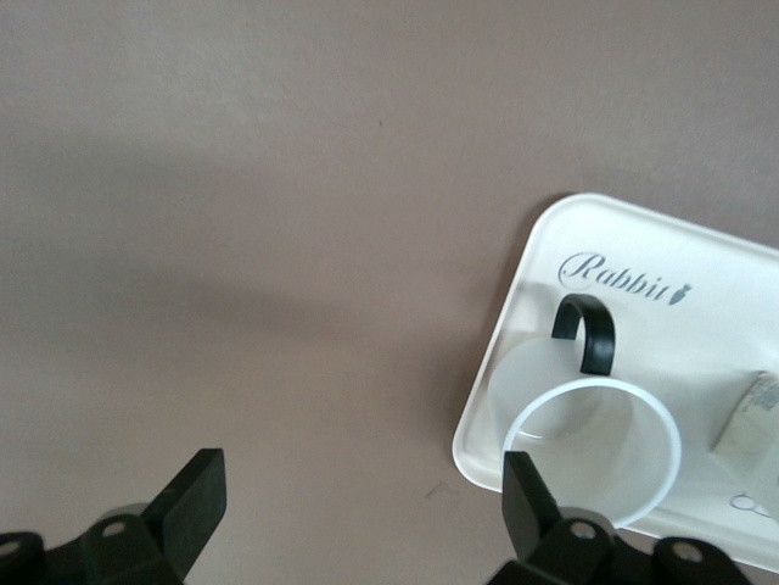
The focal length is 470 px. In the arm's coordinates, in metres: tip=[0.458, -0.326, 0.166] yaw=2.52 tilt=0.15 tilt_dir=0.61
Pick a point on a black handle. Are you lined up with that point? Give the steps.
Black handle: pixel (577, 307)
Going straight down, the gripper lands at: (391, 329)
Error right in the image ≈ 0.110 m
Error up in the image ≈ 0.028 m
Image right, in the arm's axes = (cos(yaw), sin(yaw)) = (cos(2.52), sin(2.52)) = (-0.813, 0.582)
Image up, in the arm's axes = (-sin(yaw), cos(yaw)) = (-0.582, -0.813)
Move = error right × image right + error up × image up = 0.110 × (-0.813, 0.582) + 0.028 × (-0.582, -0.813) = (-0.106, 0.041) m
Target = tip + move = (0.458, -0.326) + (-0.106, 0.041) = (0.352, -0.285) m
Distance to move = √((-0.106)² + 0.041²) = 0.114 m
Lined up (within 0.02 m)? 0.114 ≥ 0.02, so no
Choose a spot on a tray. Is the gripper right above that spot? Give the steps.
Tray: pixel (688, 289)
Going straight down, the gripper lands at: (391, 329)
Error right in the image ≈ 0.199 m
Error up in the image ≈ 0.027 m
Image right, in the arm's axes = (cos(yaw), sin(yaw)) = (cos(2.52), sin(2.52)) = (-0.813, 0.582)
Image up, in the arm's axes = (-sin(yaw), cos(yaw)) = (-0.582, -0.813)
Move = error right × image right + error up × image up = 0.199 × (-0.813, 0.582) + 0.027 × (-0.582, -0.813) = (-0.178, 0.094) m
Target = tip + move = (0.458, -0.326) + (-0.178, 0.094) = (0.280, -0.232) m
Distance to move = √((-0.178)² + 0.094²) = 0.201 m
Lined up (within 0.02 m)? 0.201 ≥ 0.02, so no
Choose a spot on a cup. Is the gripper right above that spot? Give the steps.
Cup: pixel (601, 441)
Going straight down, the gripper lands at: (391, 329)
Error right in the image ≈ 0.143 m
Error up in the image ≈ -0.072 m
Image right, in the arm's axes = (cos(yaw), sin(yaw)) = (cos(2.52), sin(2.52)) = (-0.813, 0.582)
Image up, in the arm's axes = (-sin(yaw), cos(yaw)) = (-0.582, -0.813)
Move = error right × image right + error up × image up = 0.143 × (-0.813, 0.582) + (-0.072) × (-0.582, -0.813) = (-0.074, 0.142) m
Target = tip + move = (0.458, -0.326) + (-0.074, 0.142) = (0.384, -0.184) m
Distance to move = √((-0.074)² + 0.142²) = 0.160 m
Lined up (within 0.02 m)? 0.160 ≥ 0.02, so no
